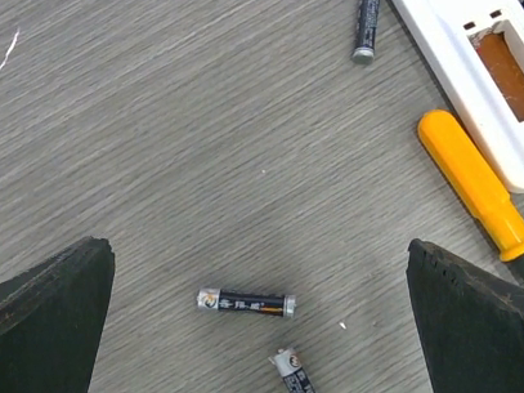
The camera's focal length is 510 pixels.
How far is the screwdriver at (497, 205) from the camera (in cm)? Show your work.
Physical span ≈ 1.6 cm
Edge pixels: (478, 219), (509, 197)
Span in the image = √((509 − 478)² + (219 − 197)²) = 38 px
Distance from the camera = focal length × physical span ÷ span in the image = 510 × 1.6 ÷ 38 = 21.5 cm
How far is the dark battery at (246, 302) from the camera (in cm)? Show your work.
Physical span ≈ 4.3 cm
Edge pixels: (197, 297), (294, 307)
Span in the image = √((294 − 197)² + (307 − 297)²) = 98 px
Distance from the camera = focal length × physical span ÷ span in the image = 510 × 4.3 ÷ 98 = 22.4 cm
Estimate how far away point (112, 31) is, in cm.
25.6
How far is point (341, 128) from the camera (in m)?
0.239
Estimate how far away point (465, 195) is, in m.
0.218
